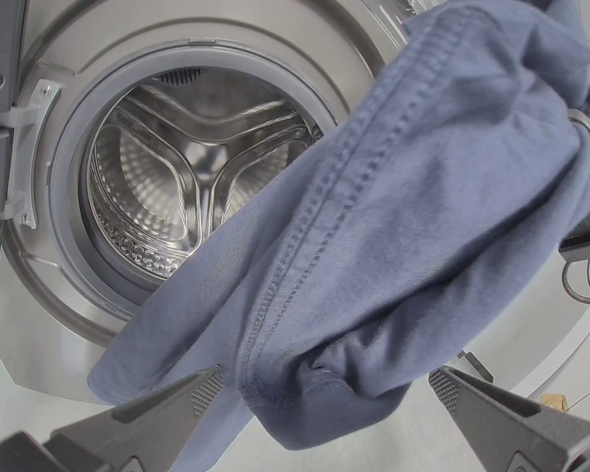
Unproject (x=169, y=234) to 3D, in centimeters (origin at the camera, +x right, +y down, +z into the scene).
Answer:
(-29.0, -0.7, 48.2)

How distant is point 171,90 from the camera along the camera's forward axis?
0.347 m

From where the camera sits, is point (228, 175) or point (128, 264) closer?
point (128, 264)

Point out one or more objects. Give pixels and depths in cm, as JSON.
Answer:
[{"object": "drum", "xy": [185, 169], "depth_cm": 43.5}]

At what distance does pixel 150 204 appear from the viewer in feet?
1.424

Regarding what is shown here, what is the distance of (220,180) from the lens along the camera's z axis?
473 millimetres

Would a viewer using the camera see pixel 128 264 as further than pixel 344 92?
Yes

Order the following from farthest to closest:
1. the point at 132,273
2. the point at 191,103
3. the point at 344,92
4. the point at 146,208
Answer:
1. the point at 146,208
2. the point at 191,103
3. the point at 132,273
4. the point at 344,92

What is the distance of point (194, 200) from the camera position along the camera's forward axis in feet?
1.563

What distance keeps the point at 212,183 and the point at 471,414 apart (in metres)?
0.517

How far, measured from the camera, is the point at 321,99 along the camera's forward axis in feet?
0.616

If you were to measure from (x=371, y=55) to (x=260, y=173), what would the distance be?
37.0 centimetres

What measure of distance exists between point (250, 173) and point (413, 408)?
1174mm

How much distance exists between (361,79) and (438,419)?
54.51 inches

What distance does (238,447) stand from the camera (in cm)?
37.5

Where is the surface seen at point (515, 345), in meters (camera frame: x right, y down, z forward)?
(2.230, 1.084, 1.418)

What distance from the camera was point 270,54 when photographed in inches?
6.11

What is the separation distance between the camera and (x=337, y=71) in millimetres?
181
